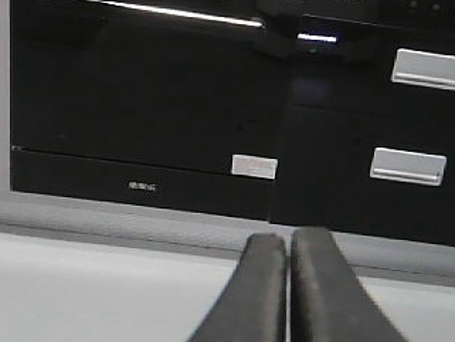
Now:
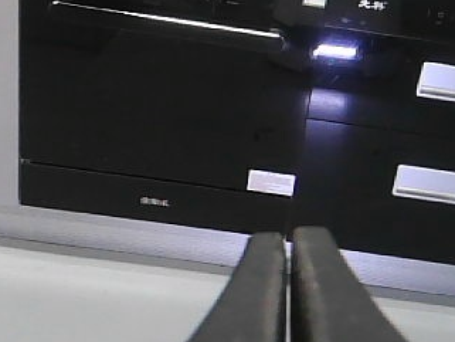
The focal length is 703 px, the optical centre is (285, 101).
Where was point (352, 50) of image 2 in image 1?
[330, 38]
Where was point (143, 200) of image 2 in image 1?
[131, 185]
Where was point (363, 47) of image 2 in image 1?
[341, 35]
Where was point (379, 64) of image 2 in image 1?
[356, 51]
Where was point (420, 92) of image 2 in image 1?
[395, 78]
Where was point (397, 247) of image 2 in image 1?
[375, 227]
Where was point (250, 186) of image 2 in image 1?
[234, 170]
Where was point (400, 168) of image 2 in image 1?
[377, 150]
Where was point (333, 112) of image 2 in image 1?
[313, 98]
